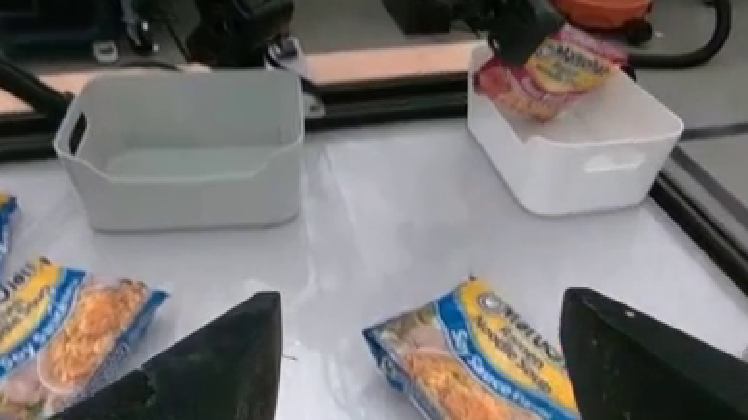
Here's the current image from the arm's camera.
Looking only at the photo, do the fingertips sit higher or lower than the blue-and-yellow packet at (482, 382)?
higher
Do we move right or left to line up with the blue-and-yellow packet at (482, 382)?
right
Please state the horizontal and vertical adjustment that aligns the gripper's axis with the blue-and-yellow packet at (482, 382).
right: 0.063 m and down: 0.176 m
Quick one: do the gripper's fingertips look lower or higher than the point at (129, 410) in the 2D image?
higher
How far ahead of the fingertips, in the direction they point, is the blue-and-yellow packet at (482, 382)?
roughly 0.220 m
